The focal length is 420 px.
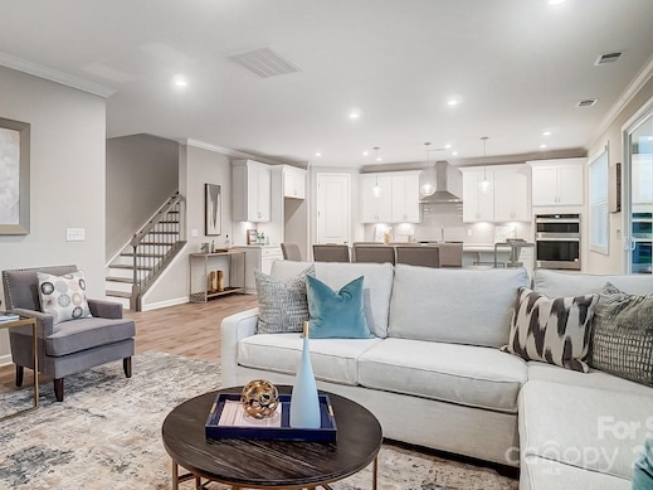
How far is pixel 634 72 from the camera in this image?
398cm

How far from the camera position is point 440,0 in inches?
107

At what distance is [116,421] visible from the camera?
101 inches

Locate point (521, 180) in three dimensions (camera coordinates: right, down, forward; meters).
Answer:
(3.75, -1.23, 8.02)

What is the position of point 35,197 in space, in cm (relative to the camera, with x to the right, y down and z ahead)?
(-272, -45, 388)

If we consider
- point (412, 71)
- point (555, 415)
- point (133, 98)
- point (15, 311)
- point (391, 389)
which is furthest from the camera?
point (133, 98)

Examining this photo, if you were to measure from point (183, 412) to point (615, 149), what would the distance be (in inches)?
226

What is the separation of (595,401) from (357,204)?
7.90 metres

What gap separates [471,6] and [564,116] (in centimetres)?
344

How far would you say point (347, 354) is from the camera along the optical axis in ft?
7.79

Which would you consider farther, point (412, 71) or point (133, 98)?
point (133, 98)

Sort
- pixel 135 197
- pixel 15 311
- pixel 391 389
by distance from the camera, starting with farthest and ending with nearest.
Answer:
pixel 135 197, pixel 15 311, pixel 391 389

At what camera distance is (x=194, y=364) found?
3.66 m

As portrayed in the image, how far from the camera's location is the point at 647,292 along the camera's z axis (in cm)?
219

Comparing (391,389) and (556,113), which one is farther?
(556,113)

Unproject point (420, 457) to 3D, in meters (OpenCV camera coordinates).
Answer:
(0.49, 1.11, 2.16)

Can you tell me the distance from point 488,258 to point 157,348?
6.42 m

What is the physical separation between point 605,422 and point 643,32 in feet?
10.4

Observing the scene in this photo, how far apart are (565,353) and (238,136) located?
18.6 ft

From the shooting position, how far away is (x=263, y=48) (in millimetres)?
3412

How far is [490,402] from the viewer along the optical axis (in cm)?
199

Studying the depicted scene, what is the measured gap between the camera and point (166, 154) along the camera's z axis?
8024mm

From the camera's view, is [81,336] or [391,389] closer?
[391,389]
